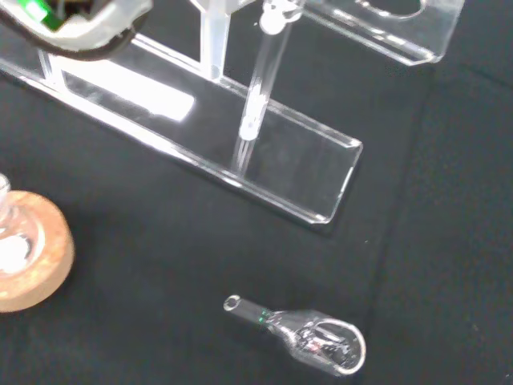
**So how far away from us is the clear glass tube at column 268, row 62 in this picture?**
About 36.0cm.

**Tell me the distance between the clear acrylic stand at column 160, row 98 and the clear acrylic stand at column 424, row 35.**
About 25.5cm.

